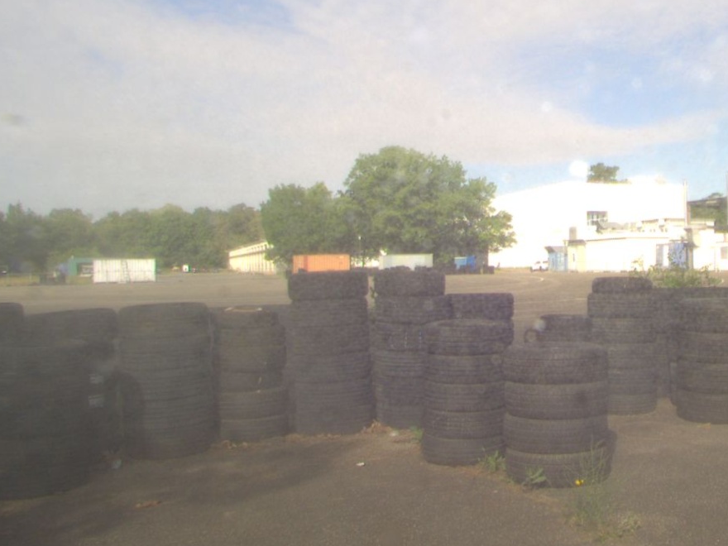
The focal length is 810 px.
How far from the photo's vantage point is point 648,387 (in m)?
7.08

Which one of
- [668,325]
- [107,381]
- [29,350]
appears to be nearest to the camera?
[29,350]

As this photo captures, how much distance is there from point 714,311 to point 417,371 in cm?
256

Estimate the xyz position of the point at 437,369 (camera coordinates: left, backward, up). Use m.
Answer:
(-0.52, -5.60, -0.64)

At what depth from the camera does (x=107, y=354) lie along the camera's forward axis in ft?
21.5

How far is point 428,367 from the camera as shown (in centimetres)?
572

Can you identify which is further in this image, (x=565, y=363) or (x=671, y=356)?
(x=671, y=356)

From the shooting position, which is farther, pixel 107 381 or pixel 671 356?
pixel 671 356

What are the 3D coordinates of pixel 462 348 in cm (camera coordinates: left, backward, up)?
(-68, -552, -50)

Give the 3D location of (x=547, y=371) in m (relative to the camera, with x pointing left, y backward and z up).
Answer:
(-1.12, -4.89, -0.58)

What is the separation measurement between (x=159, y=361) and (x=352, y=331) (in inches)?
58.2

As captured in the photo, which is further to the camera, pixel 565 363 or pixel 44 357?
pixel 44 357

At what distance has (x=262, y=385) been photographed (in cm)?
683

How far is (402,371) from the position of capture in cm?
687

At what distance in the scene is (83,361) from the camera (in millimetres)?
5850

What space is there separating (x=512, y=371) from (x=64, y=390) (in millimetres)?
2885

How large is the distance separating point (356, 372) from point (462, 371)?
5.03 ft

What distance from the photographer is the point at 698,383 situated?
6616mm

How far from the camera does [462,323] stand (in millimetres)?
6014

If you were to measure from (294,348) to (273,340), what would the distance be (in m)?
0.25

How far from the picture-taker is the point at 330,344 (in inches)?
270

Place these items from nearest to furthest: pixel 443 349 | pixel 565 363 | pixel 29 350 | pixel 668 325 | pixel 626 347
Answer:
pixel 565 363 → pixel 443 349 → pixel 29 350 → pixel 626 347 → pixel 668 325

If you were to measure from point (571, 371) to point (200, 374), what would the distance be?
10.0ft
